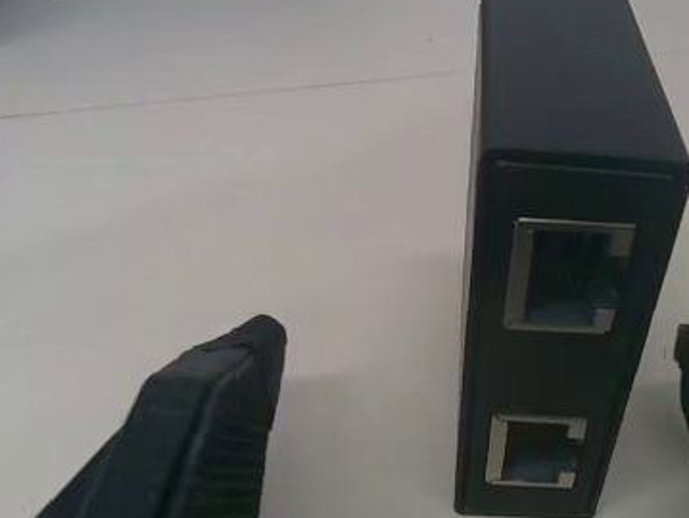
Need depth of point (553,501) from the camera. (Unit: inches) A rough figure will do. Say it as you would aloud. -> four inches
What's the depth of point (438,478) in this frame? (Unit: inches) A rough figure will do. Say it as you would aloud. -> four inches
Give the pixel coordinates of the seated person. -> seated person not found
